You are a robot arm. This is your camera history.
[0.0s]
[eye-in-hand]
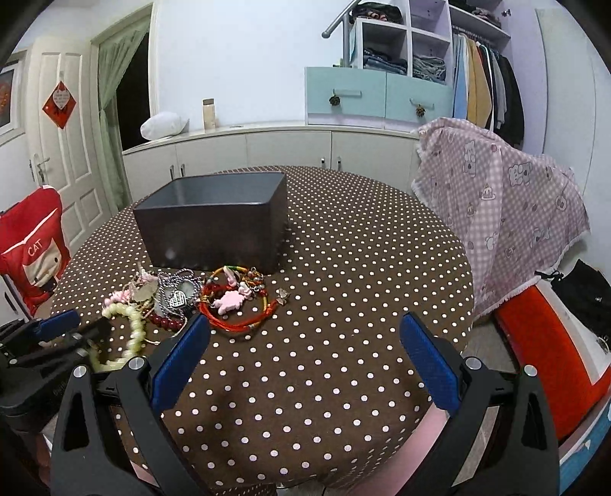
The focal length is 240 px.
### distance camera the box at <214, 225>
It's roughly 18.3 centimeters from the lens.

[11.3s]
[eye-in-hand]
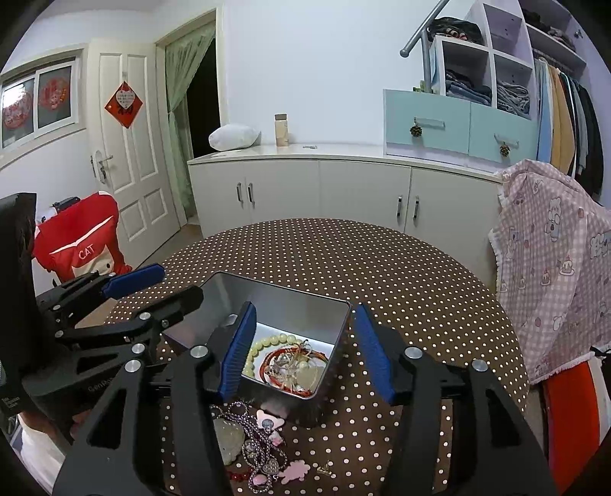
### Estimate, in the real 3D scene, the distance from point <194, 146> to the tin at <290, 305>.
It's about 251.0 centimeters.

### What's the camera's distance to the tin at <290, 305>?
It's about 21.7 centimeters away.

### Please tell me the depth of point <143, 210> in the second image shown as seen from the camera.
Maybe 166.1 centimeters.

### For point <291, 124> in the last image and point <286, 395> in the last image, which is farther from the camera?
Point <291, 124> in the last image is more distant.

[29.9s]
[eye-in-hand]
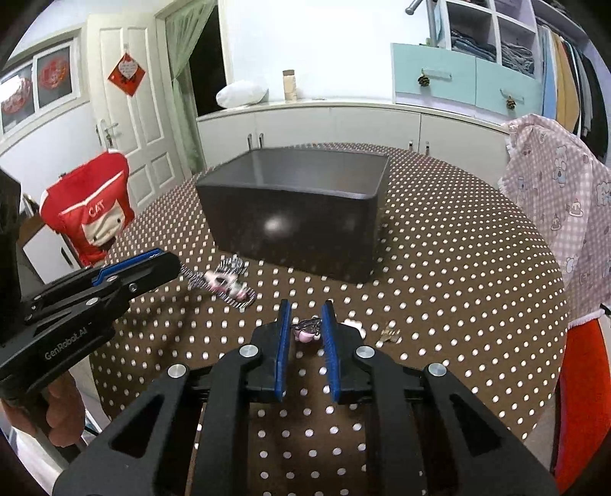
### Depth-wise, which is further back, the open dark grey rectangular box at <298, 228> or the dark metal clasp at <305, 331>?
The open dark grey rectangular box sits farther back.

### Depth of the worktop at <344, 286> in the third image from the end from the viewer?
Somewhere near 19.6 centimeters.

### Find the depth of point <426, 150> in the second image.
It's roughly 81.9 centimeters from the lens.

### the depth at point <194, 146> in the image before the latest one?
213.1 centimeters or so.

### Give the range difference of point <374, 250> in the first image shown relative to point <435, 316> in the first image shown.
Estimated 7.7 centimeters.

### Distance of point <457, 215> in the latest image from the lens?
Looks like 22.3 centimeters.

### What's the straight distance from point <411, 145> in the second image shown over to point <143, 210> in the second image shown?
Roughly 200.3 centimeters in a straight line.

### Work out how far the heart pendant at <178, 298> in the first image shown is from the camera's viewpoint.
I'd estimate 15.5 centimeters.

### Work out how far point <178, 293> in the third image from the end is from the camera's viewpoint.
It's roughly 15.8 centimeters from the lens.

